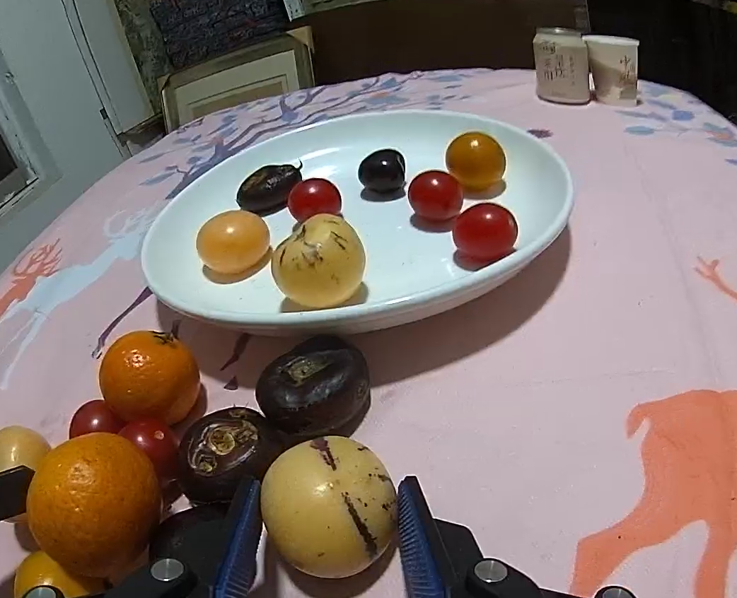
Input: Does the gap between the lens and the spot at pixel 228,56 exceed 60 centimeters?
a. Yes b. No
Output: a
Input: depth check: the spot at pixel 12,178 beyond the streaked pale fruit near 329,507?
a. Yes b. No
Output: a
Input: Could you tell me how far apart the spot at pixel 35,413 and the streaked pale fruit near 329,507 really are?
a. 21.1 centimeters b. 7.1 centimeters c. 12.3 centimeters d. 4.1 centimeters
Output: a
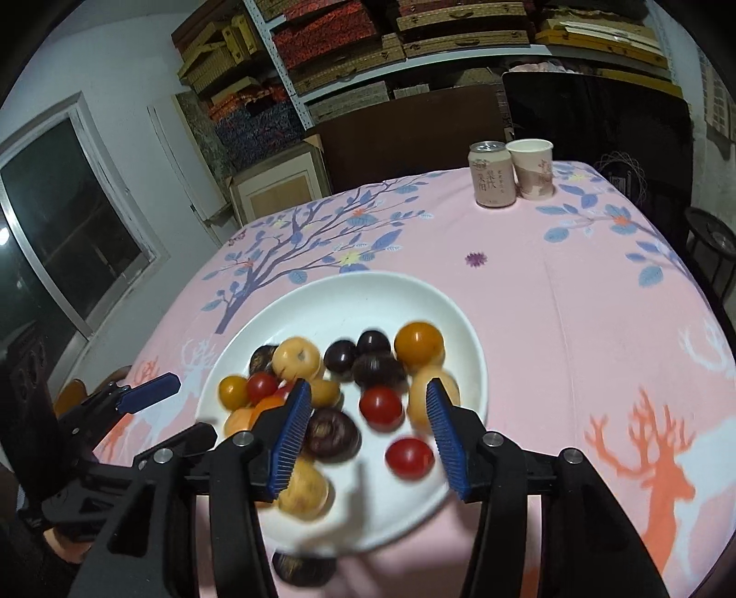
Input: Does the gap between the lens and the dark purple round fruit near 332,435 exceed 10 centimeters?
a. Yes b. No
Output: a
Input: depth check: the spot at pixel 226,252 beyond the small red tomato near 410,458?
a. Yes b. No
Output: a
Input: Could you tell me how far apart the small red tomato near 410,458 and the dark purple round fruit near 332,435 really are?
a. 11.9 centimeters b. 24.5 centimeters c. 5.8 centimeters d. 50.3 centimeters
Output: c
